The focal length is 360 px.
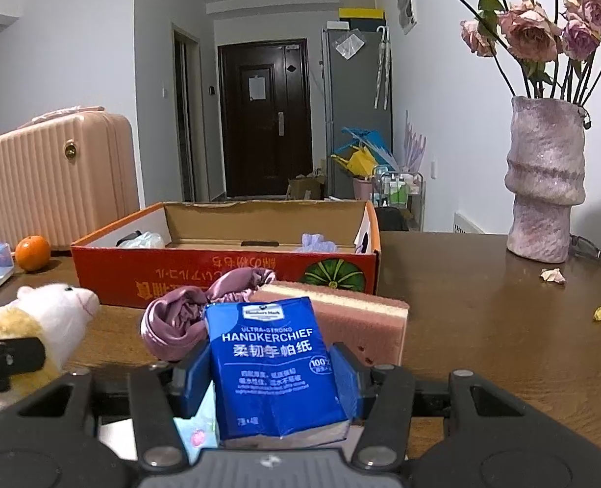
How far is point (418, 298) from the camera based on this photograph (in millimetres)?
379

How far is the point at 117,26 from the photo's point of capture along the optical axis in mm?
2282

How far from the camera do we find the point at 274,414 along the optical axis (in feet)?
0.378

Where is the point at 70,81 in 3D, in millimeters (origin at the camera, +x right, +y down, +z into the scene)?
(-1905, -1425, 2421)

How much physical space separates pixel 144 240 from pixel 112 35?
9.374ft

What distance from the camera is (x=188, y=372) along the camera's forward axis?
100 mm

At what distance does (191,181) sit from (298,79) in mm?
1987

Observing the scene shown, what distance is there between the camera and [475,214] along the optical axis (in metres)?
1.263

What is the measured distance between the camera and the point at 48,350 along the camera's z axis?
0.542ft

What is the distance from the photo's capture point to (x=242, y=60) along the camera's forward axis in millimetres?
4400

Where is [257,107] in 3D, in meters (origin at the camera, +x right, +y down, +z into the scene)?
(-0.553, -1.822, 4.604)

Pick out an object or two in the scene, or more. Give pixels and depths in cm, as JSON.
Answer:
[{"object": "blue handkerchief pack", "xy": [271, 351], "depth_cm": 13.7}, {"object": "pink sponge", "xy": [360, 316], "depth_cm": 21.0}, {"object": "plush toy", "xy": [50, 306], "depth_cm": 18.6}]

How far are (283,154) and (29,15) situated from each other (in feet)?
11.768

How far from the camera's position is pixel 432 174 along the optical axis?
71.78 inches

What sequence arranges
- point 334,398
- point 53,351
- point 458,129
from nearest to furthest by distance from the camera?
1. point 334,398
2. point 53,351
3. point 458,129

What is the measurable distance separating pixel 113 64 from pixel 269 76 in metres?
2.459

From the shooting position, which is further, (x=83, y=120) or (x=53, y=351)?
(x=83, y=120)
